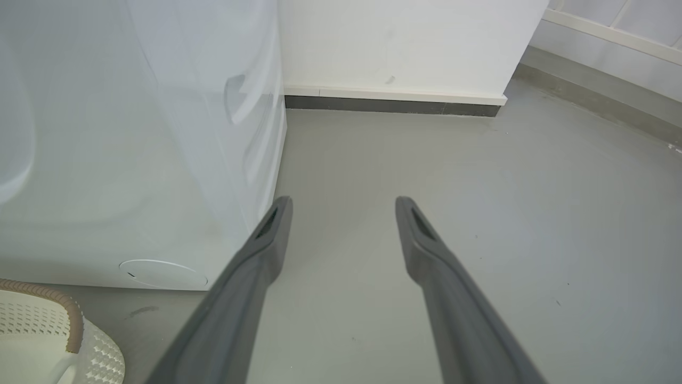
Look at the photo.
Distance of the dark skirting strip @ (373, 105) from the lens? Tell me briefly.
That's 84.6 cm.
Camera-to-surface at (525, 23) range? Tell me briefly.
Its depth is about 68.3 cm.
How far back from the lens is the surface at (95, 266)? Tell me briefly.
Its depth is about 34.7 cm.
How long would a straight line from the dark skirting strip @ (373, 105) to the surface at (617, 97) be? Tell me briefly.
It's about 92.4 cm.
